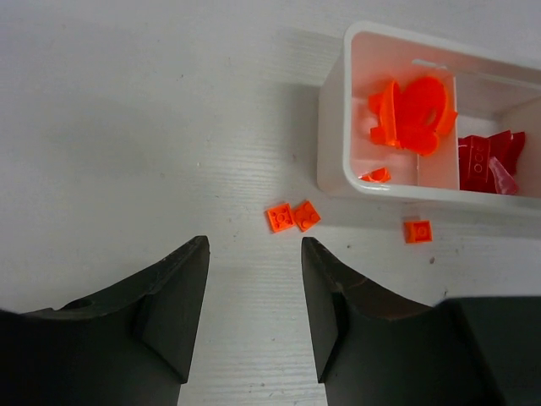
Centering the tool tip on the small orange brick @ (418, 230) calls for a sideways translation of 11.2 cm right.
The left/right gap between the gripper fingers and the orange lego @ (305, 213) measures 2.8 cm right.
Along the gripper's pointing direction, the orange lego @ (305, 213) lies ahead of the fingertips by 5.7 cm.
